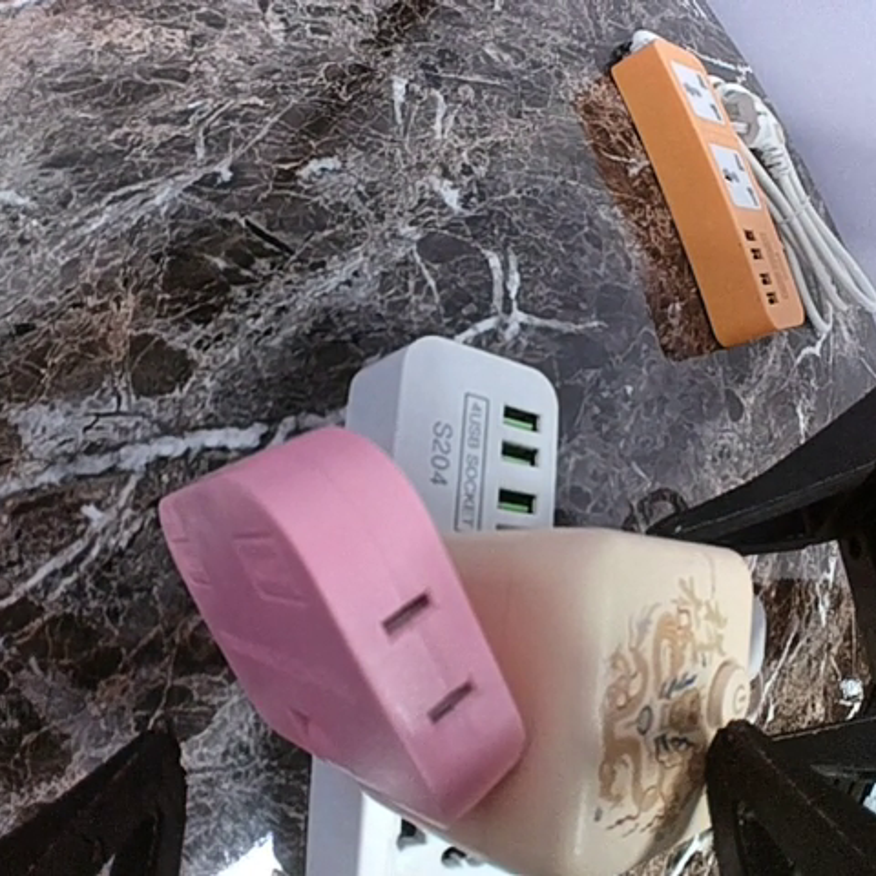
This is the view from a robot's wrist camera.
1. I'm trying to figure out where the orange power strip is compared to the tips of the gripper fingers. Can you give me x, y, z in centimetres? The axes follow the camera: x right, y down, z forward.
(11.8, -19.1, 16.3)
